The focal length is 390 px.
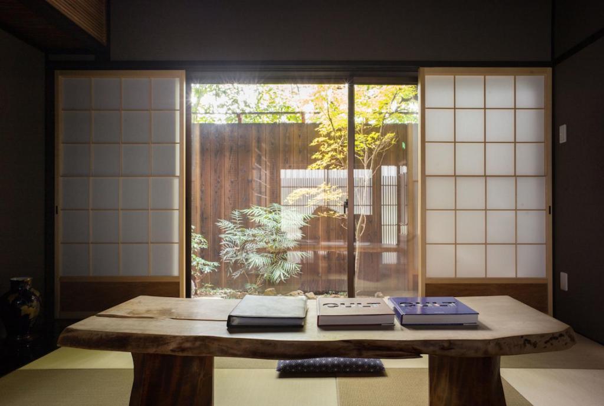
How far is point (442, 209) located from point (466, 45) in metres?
1.42

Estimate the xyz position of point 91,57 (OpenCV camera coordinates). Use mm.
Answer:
(-1840, -1271, 3416)

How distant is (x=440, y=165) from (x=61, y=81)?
3381mm

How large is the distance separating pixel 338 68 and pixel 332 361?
236 cm

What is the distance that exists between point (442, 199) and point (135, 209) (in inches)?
105

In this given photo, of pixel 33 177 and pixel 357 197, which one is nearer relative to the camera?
pixel 33 177

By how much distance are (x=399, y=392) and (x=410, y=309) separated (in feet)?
2.76

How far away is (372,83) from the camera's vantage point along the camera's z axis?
3.50m

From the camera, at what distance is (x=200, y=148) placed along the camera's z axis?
5.04 metres

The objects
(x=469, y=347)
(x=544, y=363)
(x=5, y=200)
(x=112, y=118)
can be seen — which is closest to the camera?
(x=469, y=347)

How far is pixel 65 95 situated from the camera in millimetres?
3432

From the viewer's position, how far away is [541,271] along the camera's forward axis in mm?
3371

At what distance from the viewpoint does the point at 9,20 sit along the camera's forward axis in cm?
278

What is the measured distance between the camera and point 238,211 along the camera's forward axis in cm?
499

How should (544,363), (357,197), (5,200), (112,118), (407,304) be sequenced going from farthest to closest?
(357,197)
(112,118)
(5,200)
(544,363)
(407,304)

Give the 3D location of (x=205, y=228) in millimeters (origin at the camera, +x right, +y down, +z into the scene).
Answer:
(-1233, 324, 5004)

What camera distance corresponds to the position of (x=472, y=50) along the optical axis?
3369mm

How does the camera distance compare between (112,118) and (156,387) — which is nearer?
(156,387)

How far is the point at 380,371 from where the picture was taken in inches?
87.3

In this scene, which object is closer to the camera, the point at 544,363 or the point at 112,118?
the point at 544,363

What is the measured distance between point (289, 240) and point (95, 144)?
2439 mm

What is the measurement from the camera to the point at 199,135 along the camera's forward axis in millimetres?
5035

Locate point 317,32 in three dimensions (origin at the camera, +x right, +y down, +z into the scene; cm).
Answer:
(13, -146, 336)
